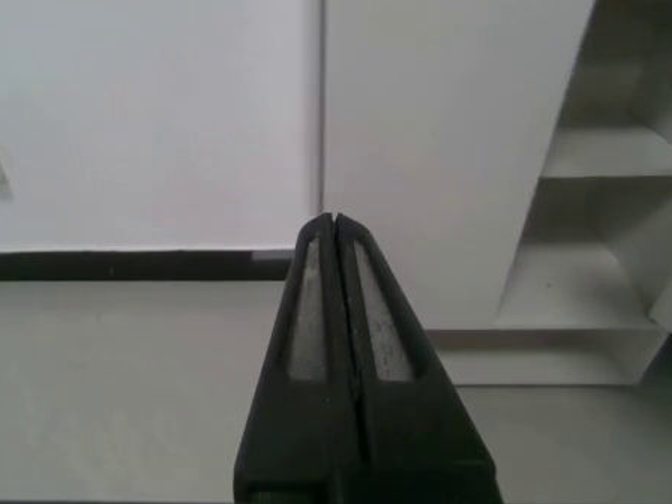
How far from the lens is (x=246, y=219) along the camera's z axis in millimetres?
871

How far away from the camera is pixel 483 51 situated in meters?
0.480

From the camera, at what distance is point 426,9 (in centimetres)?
45.2

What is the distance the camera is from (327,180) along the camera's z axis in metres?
0.542

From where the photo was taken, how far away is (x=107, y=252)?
878 mm

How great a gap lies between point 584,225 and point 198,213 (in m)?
0.672

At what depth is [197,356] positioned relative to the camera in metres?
0.807

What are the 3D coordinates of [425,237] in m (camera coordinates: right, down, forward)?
(0.106, -0.017, 0.607)

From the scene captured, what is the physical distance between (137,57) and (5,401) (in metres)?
0.574

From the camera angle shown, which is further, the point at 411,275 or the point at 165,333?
the point at 165,333

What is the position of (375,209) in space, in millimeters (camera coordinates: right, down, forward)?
(44, -50, 575)

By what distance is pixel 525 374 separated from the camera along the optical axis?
0.827 meters

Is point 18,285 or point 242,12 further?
point 18,285

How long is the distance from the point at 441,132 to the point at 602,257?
1.514 feet

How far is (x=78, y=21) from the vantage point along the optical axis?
0.673 m

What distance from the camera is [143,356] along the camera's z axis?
800mm

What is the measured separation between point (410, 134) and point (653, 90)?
441mm

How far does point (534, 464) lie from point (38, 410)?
29.48 inches

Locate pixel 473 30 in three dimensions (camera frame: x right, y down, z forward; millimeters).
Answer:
(126, -207, 467)

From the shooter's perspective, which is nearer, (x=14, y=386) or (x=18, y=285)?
(x=14, y=386)

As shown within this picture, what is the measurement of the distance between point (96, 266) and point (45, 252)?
3.79 inches
